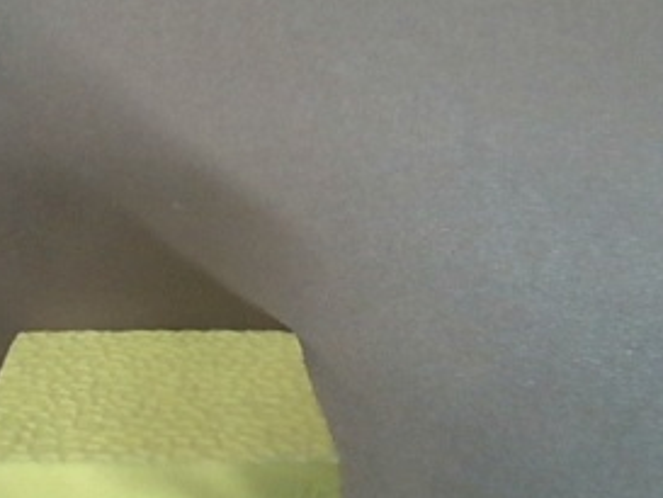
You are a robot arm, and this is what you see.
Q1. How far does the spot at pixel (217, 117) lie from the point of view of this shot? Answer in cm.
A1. 18.8 cm

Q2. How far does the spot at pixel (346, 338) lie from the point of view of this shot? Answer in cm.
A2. 20.5 cm

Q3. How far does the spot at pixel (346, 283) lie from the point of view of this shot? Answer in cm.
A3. 20.1 cm

